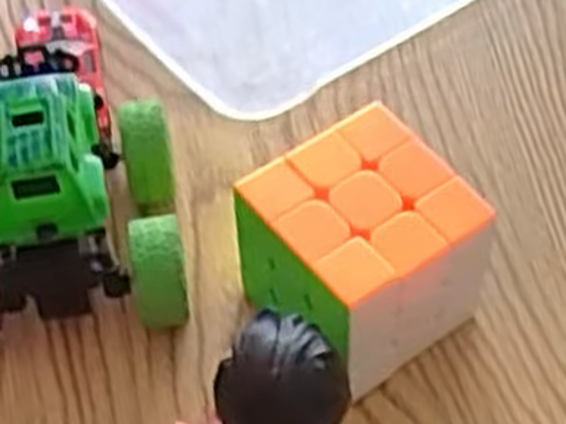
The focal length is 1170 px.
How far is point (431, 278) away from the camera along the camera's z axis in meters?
0.337

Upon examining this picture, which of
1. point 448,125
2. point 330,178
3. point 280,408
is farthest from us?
point 448,125

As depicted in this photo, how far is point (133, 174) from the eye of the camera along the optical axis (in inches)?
15.55

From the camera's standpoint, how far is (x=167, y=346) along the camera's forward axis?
0.375 meters

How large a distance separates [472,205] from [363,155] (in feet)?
0.118

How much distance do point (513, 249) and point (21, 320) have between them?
164 mm

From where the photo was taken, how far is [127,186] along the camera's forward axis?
41.3cm

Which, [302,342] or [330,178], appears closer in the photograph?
[302,342]

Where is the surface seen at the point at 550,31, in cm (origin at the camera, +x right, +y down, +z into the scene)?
(10.6, -7.2, 46.1)

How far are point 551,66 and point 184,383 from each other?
0.629 feet

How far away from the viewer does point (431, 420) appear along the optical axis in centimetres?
35.8

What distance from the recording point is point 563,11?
467 mm

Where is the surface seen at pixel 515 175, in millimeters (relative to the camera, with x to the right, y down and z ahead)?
(84, -13, 419)

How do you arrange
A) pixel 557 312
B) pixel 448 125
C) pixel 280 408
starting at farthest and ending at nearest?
pixel 448 125, pixel 557 312, pixel 280 408

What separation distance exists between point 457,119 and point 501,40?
47 mm

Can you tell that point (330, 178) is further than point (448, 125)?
No

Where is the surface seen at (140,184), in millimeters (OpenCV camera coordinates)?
(-48, -9, 397)

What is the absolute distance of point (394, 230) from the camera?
333 millimetres

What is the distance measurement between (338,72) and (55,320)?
144 mm

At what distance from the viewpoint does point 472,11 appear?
46.2 centimetres

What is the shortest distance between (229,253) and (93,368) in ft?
0.194

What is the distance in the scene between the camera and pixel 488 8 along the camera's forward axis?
46.3cm

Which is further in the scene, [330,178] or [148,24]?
[148,24]
